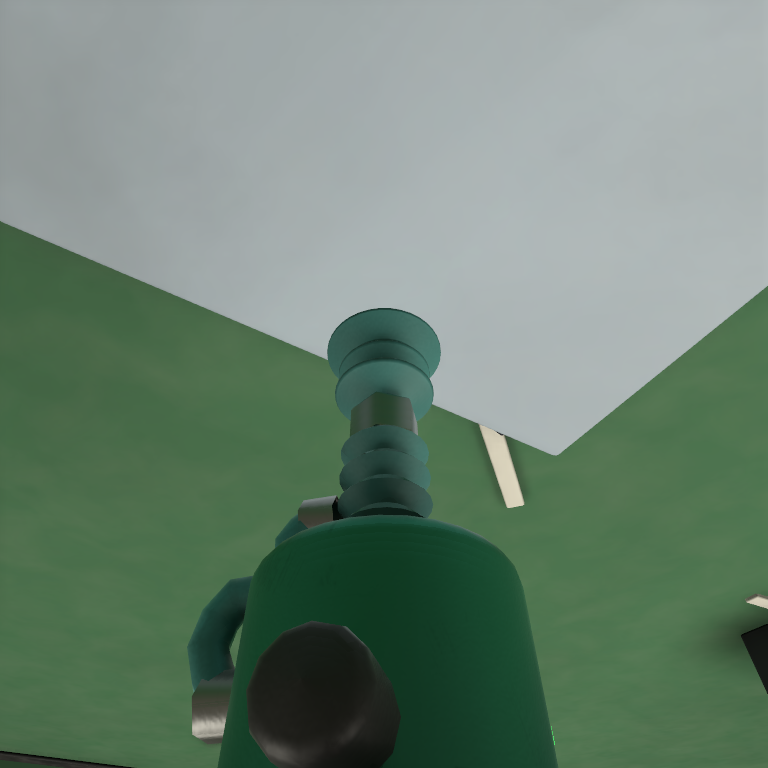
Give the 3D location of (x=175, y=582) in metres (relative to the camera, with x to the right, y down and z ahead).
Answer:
(-0.166, 0.158, 0.450)

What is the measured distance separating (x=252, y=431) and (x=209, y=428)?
0.080ft

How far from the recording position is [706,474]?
359mm

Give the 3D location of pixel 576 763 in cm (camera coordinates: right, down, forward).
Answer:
(28.3, 55.8, 83.2)

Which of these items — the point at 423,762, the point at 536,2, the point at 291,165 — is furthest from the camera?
the point at 291,165

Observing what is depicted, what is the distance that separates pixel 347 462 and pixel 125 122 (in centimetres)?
15.2

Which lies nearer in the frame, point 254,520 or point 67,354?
point 67,354

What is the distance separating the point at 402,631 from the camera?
6.0 centimetres

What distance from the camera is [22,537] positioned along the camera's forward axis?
0.403 metres

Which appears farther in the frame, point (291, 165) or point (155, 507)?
point (155, 507)

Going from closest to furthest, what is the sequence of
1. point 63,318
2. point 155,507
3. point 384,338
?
point 384,338, point 63,318, point 155,507

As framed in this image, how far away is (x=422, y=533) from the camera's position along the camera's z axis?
2.75 inches

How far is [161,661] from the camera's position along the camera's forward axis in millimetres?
559

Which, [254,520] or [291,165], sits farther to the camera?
[254,520]

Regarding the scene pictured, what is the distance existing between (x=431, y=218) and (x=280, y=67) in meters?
0.071

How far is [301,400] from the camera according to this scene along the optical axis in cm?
31.1

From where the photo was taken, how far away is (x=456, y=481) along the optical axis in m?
0.362

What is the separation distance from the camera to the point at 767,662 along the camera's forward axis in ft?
1.628

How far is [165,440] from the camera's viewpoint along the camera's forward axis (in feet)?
1.092

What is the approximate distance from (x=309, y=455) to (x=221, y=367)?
8.2cm

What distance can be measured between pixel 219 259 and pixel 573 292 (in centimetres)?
14.4

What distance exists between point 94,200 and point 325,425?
0.166 m

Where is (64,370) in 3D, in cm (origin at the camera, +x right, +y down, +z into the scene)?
(-16.6, -0.7, 29.4)
